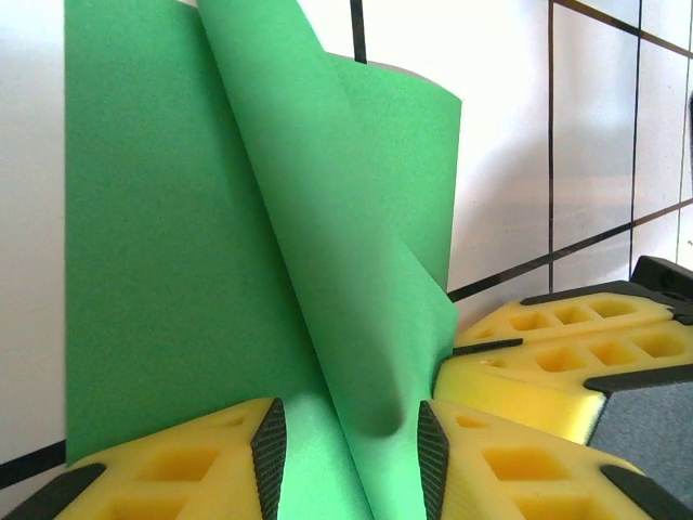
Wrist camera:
Question: Estimate how far from the lens the point at 29,172 is. Reply in plain English.
Answer: Its depth is about 2.5 inches.

Question: Estimate how far from the lens the point at 378,319 is. Reply in plain English.
Answer: Its depth is about 3.7 inches.

Question: Estimate how far from the lens the point at 266,277 is. Reply in plain English.
Answer: Its depth is about 3.6 inches.

Question: Estimate how far from the lens the point at 377,173 is. Reply in plain English.
Answer: Its depth is about 4.3 inches.

Question: Estimate how far from the lens the point at 152,155 is. Reply in plain English.
Answer: Its depth is about 2.9 inches.

